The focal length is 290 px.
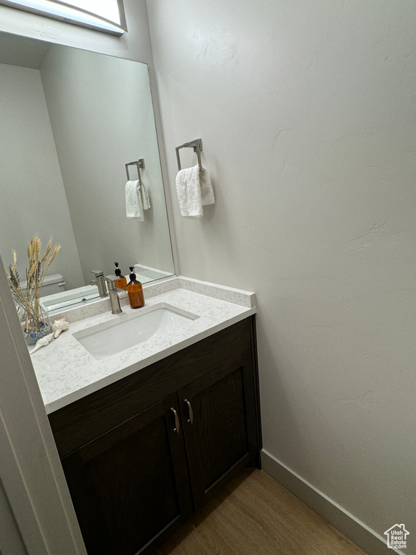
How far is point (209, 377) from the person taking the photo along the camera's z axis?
117 centimetres

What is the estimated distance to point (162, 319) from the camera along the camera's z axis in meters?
1.45

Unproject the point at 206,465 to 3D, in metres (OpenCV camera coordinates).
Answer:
(-0.01, 0.80, 1.23)

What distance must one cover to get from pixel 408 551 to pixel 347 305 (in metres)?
0.87

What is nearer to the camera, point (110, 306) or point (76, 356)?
point (76, 356)

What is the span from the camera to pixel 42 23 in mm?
1140

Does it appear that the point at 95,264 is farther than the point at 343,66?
Yes

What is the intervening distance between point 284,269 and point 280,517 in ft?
3.60

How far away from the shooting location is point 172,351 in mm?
1016

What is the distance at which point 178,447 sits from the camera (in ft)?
3.60

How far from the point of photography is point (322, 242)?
0.99m

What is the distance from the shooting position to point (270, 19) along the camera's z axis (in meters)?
0.95

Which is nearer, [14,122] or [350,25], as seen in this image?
[350,25]

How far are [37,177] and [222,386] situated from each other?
1.18 m

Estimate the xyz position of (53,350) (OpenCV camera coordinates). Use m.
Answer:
(-0.58, 0.27, 1.08)

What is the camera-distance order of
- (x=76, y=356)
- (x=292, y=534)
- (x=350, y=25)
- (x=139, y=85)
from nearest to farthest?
(x=350, y=25) < (x=76, y=356) < (x=292, y=534) < (x=139, y=85)

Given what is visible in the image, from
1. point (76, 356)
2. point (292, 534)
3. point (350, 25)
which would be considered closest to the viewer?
point (350, 25)

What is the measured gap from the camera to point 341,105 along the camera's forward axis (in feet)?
2.79

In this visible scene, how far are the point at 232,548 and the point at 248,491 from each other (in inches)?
9.9

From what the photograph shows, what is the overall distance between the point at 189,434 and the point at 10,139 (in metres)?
1.36

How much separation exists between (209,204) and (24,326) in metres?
0.92

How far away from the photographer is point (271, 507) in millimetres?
1315

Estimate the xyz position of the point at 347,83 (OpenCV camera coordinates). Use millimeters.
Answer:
(401, -556, 828)
